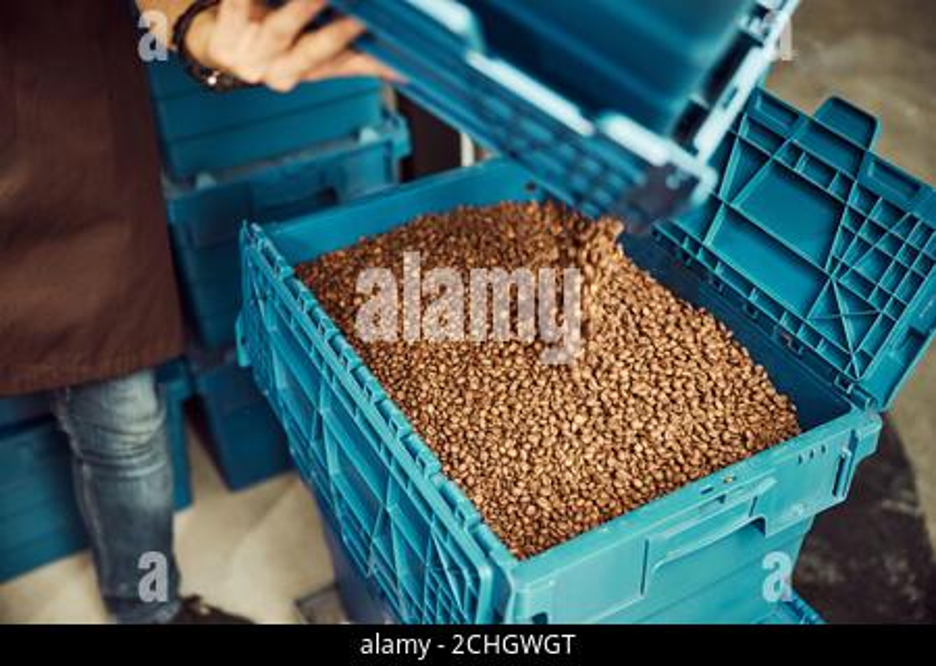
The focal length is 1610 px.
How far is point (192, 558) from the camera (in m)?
2.377
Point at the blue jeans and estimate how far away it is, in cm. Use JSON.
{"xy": [125, 492], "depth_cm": 212.6}
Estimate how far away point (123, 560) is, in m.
2.199
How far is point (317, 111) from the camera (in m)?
2.223
